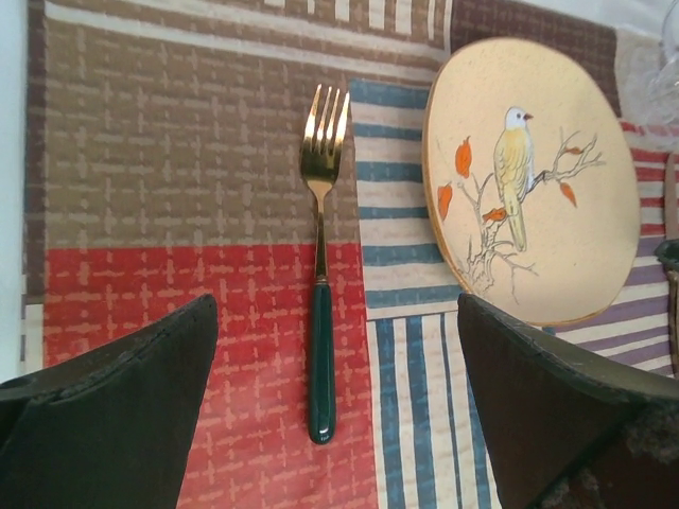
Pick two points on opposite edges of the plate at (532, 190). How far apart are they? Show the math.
Physical size ≈ 19.4 cm
Edges: (507, 38), (553, 325)
Size in pixels = √((553 − 507)² + (325 − 38)²) = 291 px
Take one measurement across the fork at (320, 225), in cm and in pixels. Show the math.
Physical size ≈ 19.5 cm
Edges: (312, 440), (325, 94)
Size in pixels = √((325 − 312)² + (440 − 94)²) = 346 px
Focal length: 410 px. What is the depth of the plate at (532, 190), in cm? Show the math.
Depth = focal length × physical size ÷ size in pixels = 410 × 19.4 ÷ 291 = 27.3 cm
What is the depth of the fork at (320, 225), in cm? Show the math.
Depth = focal length × physical size ÷ size in pixels = 410 × 19.5 ÷ 346 = 23.1 cm
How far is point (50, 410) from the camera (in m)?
0.06
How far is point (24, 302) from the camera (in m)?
0.18
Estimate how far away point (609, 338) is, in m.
0.32
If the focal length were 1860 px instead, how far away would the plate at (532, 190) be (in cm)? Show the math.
Depth = focal length × physical size ÷ size in pixels = 1860 × 19.4 ÷ 291 = 124.0 cm
